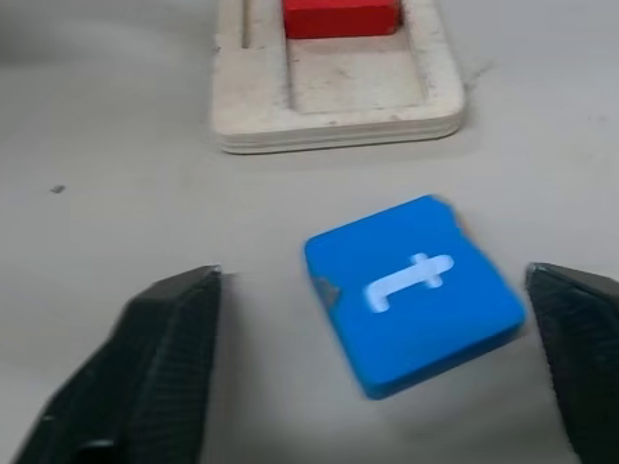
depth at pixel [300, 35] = 14.2 cm
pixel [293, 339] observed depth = 9.7 cm
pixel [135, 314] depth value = 7.9 cm
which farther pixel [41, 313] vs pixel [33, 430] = pixel [41, 313]
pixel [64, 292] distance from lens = 10.4 cm
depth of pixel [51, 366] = 9.5 cm
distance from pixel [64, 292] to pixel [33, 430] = 4.5 cm
